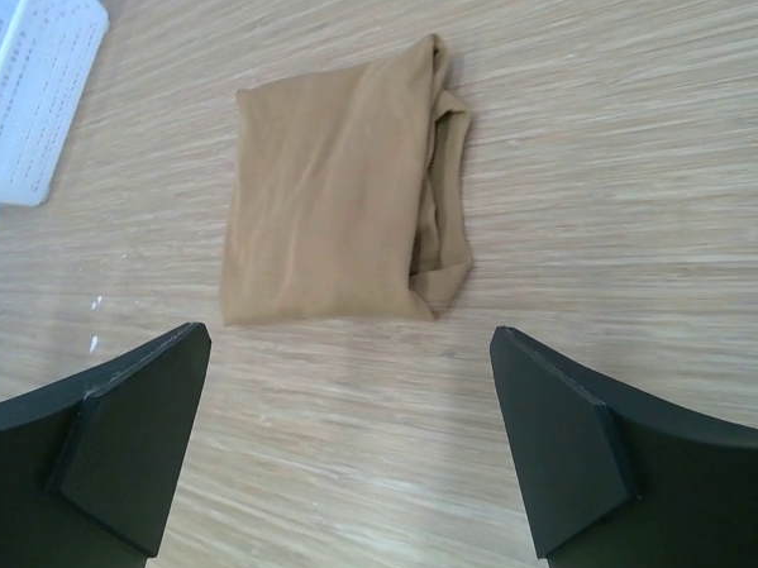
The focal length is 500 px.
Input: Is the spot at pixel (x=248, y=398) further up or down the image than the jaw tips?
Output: down
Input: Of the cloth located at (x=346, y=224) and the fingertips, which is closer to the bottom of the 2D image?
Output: the fingertips
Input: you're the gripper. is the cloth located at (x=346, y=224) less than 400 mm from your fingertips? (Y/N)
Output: Y
